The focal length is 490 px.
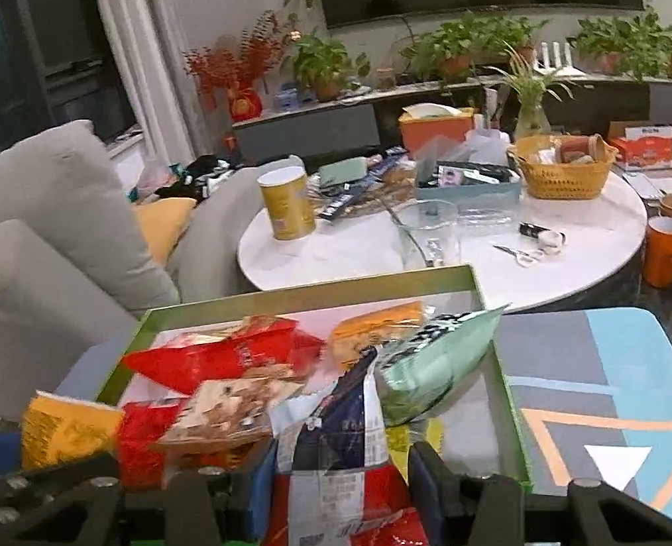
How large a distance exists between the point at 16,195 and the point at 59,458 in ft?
1.473

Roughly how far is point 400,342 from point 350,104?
6.779ft

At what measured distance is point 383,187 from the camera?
94.5cm

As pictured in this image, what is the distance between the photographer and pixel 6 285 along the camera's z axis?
424 mm

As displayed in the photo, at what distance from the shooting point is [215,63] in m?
2.202

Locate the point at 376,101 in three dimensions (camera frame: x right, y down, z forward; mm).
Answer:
(179, -792, 2163)

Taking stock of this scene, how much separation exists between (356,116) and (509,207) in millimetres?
1549

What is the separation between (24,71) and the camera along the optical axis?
1.487m

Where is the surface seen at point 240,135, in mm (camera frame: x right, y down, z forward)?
(-457, -668, 2286)

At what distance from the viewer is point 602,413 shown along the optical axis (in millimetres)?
288

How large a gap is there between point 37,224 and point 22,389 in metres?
0.333

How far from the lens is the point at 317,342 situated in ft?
1.179

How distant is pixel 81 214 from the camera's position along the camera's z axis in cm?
53.0

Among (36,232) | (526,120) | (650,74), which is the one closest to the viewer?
(36,232)

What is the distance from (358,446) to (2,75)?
77.30 inches

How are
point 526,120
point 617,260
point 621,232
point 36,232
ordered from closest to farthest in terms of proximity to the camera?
point 36,232 → point 617,260 → point 621,232 → point 526,120

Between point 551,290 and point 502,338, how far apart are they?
0.834ft

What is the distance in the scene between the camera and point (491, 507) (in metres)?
0.076

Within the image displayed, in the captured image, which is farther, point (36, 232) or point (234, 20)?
point (234, 20)

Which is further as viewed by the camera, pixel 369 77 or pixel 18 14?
pixel 369 77

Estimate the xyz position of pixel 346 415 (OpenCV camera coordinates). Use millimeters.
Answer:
(3, 37, 127)

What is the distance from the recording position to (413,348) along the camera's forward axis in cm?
24.8

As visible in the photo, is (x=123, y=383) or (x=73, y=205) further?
(x=73, y=205)
